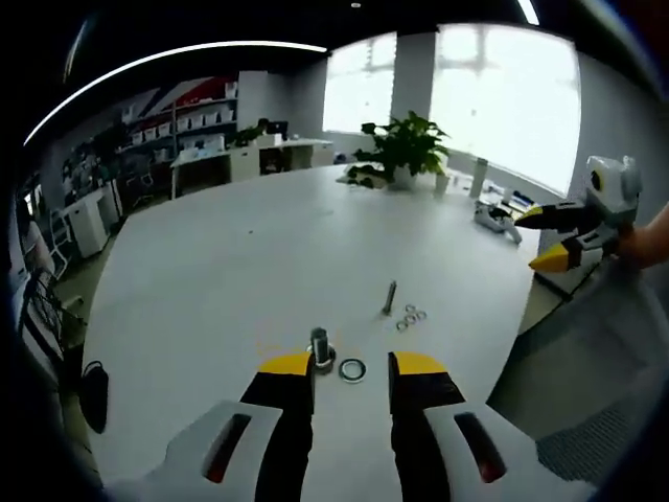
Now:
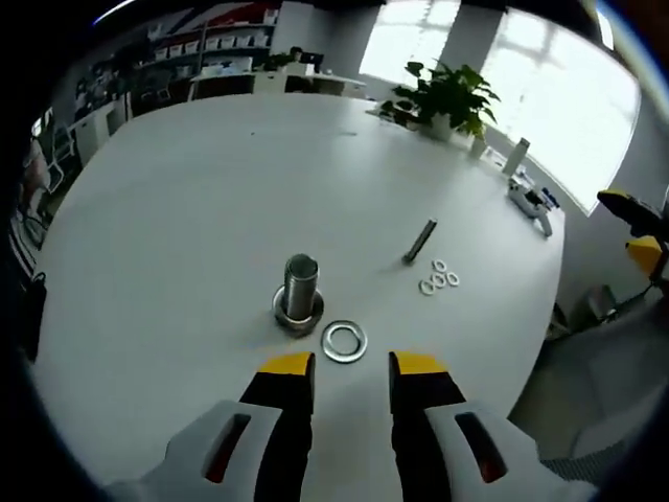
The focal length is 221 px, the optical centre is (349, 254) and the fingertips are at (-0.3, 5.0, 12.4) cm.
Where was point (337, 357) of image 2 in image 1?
[348, 380]
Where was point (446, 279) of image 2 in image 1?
[418, 316]
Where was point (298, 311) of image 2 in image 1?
[321, 357]
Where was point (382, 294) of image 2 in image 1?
[371, 338]
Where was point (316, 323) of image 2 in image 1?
[333, 363]
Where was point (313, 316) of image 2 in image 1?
[330, 359]
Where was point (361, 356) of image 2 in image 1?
[365, 377]
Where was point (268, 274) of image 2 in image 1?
[281, 340]
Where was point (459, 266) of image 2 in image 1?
[428, 303]
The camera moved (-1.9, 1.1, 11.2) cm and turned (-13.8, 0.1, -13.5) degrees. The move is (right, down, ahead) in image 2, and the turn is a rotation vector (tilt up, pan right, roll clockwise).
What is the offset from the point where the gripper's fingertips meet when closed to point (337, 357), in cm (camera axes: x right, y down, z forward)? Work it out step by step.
Same point in image 1: (348, 380)
Lens distortion: too large to triangulate
Depth ≈ 15.2 cm
Right of the camera ≈ -0.9 cm
Down from the camera ≈ 7.6 cm
From the fingertips = (right, down, depth) − fingertips = (-0.9, 7.6, 15.2) − (-0.3, 5.0, 12.4) = (-0.6, 2.6, 2.8) cm
Is that point where the fingertips would close? no
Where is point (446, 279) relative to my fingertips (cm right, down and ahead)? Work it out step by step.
Same point in image 1: (418, 316)
Lens distortion: too large to triangulate
Depth ≈ 23.7 cm
Right of the camera ≈ 11.2 cm
Down from the camera ≈ 2.9 cm
From the fingertips = (right, down, depth) − fingertips = (11.2, 2.9, 23.7) − (-0.3, 5.0, 12.4) = (11.5, -2.1, 11.3) cm
Is that point where the fingertips would close? no
